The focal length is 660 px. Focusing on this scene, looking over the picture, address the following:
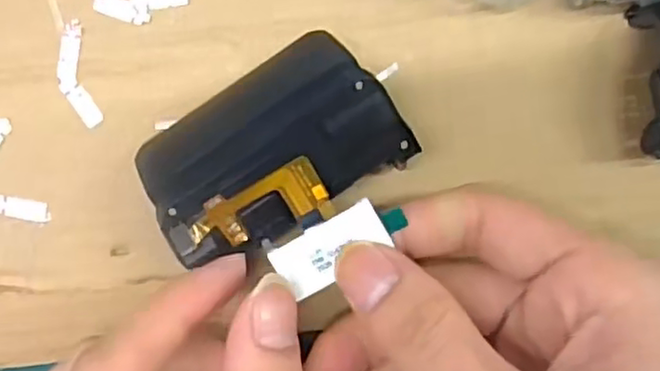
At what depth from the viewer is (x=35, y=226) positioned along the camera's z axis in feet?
0.645

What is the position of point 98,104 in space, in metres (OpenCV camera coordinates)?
(-0.070, -0.025, 0.196)

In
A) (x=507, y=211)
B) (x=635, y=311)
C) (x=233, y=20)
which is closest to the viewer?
(x=635, y=311)

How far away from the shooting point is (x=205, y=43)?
19.7 cm

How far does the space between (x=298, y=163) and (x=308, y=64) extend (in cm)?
2.9

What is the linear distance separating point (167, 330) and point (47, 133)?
0.253 ft

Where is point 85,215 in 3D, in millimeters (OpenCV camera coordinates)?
(-75, 9, 198)

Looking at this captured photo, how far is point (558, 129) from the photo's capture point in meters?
0.209

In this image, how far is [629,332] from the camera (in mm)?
155

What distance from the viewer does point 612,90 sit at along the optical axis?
210 mm

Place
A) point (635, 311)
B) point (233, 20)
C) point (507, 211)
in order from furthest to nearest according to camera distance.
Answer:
point (233, 20) → point (507, 211) → point (635, 311)

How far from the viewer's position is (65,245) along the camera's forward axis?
19.8cm

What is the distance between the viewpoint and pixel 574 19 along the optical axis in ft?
0.683

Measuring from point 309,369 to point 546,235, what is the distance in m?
0.071

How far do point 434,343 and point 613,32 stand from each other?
0.377 feet

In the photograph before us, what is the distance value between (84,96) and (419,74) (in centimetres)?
10.2

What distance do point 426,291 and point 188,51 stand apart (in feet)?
0.324

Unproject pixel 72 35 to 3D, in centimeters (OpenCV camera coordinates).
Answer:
(-7.8, -4.6, 19.4)

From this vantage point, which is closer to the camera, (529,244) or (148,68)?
(529,244)

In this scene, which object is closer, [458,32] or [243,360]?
[243,360]

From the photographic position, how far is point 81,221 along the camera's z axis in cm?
19.8

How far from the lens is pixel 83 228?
198 millimetres

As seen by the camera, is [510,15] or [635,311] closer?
[635,311]
